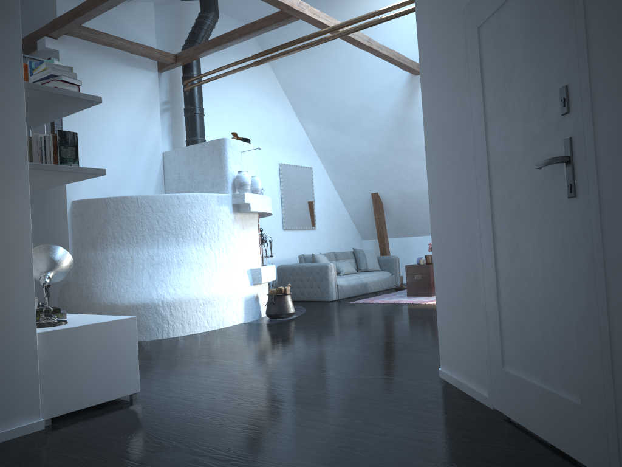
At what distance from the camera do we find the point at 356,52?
8.76 meters

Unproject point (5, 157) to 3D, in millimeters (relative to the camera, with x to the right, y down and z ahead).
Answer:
(-1588, -396, 2796)

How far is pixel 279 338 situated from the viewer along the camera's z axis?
17.3 feet

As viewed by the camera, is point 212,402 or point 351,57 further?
point 351,57

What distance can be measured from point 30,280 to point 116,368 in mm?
756

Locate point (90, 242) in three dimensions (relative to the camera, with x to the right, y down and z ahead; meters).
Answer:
(-2.54, 0.11, 6.20)

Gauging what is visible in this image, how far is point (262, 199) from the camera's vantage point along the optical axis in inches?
277

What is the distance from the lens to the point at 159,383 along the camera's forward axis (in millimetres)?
3718

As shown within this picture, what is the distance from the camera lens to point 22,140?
287 centimetres

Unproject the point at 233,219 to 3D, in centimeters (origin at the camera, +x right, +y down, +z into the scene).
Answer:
(-96, -17, 670)

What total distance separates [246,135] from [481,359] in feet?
22.8

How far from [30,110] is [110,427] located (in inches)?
78.1

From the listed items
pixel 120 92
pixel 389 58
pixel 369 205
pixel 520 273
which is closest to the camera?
pixel 520 273

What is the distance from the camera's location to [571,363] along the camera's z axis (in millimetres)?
2012

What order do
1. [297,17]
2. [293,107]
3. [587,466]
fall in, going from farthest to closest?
[293,107]
[297,17]
[587,466]

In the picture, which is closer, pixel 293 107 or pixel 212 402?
pixel 212 402

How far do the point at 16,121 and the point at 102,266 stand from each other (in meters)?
3.43

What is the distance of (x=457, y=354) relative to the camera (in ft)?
10.3

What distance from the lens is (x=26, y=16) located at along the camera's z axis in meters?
6.76

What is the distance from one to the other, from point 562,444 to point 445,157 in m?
1.64

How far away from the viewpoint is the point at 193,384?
3619 millimetres

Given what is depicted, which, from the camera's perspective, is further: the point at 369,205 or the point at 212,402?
the point at 369,205

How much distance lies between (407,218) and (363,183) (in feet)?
3.70
